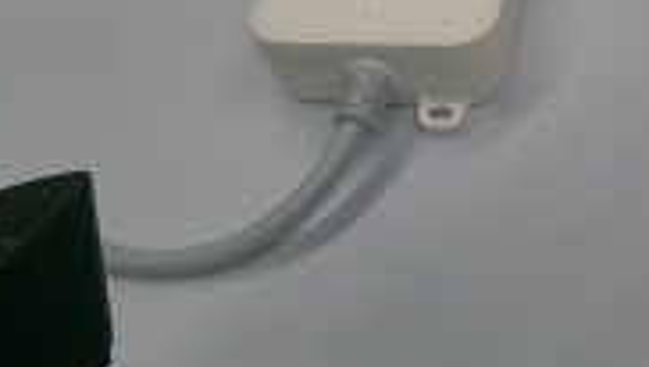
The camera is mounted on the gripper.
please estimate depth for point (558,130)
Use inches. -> 8.0 in.
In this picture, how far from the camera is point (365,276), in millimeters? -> 198 mm.
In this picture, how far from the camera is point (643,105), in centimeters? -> 19.9 cm.
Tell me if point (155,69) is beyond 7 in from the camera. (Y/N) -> Y.
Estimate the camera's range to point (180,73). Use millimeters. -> 256 mm.
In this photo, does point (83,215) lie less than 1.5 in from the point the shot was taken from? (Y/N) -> N.
